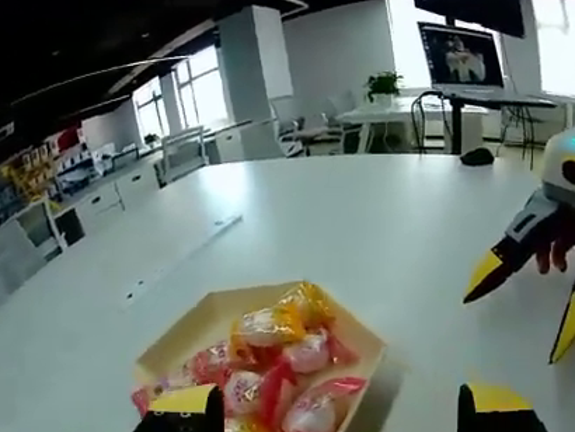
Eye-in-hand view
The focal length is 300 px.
Prompt: How much is the distance from the table at (345, 226) to the spot at pixel (398, 20)? Round it. Reply in plain English.
Response: Just about 4.4 m.

Prompt: I'm trying to figure out if the spot at pixel (299, 403) or the table at (345, 226) is closer to the camera. Which? Reply in plain English.
Response: The closer one is the spot at pixel (299, 403).

Prompt: Estimate the distance from the camera to the spot at pixel (204, 112). Round it. Reply in plain English.
Response: Somewhere near 5.2 m.

Prompt: Looking at this photo, is the spot at pixel (300, 48) or the spot at pixel (398, 20) farther from where the picture was taken? Reply in plain English.
Response: The spot at pixel (300, 48) is farther.

